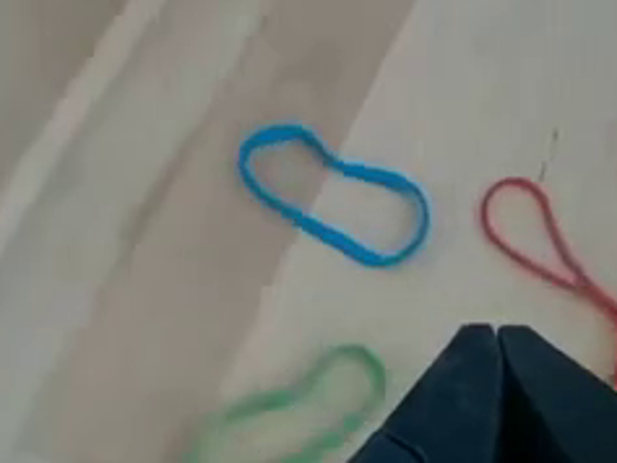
Give me the depth of pixel x=511, y=251.
[A] 19.6 cm
[B] 30.9 cm
[B]
Estimate the distance between the camera and pixel x=511, y=342.
[A] 4.9 cm
[B] 10.0 cm
[C] 2.4 cm
[D] 1.2 cm
[B]
What depth does the camera see pixel x=178, y=198 at?
[A] 43.7 cm
[B] 29.7 cm
[B]
Does pixel x=157, y=357 fall at a range of less than 10 cm from the camera?
[A] Yes
[B] No
[B]
depth of pixel x=219, y=375
[A] 4.9 cm
[B] 28.3 cm
[C] 15.8 cm
[D] 8.8 cm
[B]
